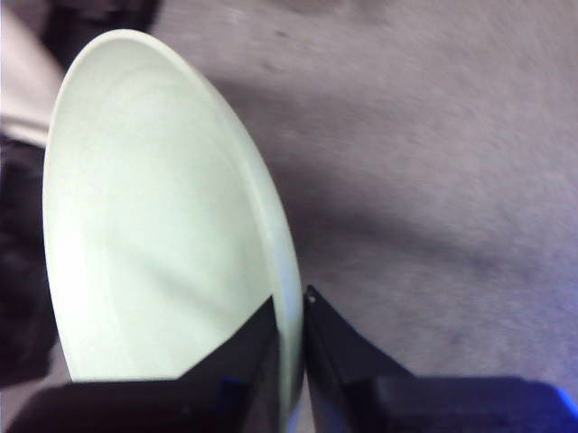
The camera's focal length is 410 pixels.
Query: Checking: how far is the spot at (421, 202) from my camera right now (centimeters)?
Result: 24.2 cm.
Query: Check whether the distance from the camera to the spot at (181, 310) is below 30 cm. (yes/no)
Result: Yes.
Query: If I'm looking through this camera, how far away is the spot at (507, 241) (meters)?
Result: 0.223 m.
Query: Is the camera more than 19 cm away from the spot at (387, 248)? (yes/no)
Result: Yes.
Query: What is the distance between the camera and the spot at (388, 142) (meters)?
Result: 0.253 m.
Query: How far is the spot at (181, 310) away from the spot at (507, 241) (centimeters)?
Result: 17.3 cm.
